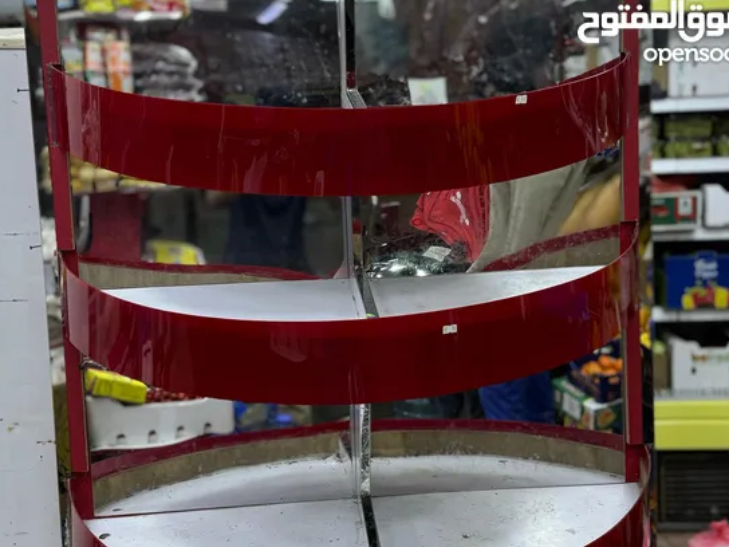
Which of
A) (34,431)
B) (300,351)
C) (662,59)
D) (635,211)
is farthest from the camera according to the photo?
(662,59)

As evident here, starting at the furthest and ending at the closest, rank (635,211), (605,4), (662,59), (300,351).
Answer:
(662,59)
(605,4)
(635,211)
(300,351)

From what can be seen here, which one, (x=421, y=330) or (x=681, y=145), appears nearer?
(x=421, y=330)

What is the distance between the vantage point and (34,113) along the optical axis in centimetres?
168

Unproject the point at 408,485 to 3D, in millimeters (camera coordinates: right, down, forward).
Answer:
(73, 355, 1703)

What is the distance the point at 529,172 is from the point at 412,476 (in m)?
0.68

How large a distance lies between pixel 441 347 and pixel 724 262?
2890mm

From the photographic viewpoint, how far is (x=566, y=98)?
1.30m

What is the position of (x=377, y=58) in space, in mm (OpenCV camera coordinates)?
(32, -543, 2593)

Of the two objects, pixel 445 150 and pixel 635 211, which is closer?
pixel 445 150

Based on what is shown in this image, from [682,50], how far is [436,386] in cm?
284

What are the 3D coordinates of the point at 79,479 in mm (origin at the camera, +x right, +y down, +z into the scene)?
(-430, 311, 1545)

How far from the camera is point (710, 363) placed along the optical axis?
3.87 m

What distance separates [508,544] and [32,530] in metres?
0.93

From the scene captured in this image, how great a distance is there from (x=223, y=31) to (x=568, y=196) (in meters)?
1.47

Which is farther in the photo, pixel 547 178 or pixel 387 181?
pixel 547 178

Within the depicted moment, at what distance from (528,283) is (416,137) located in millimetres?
423

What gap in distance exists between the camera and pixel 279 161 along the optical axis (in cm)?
123

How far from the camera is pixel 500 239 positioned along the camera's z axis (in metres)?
1.72

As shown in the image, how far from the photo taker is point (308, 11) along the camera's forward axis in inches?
110

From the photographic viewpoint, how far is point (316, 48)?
248 centimetres

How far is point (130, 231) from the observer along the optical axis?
2.15 m

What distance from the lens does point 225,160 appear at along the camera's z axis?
1.23m
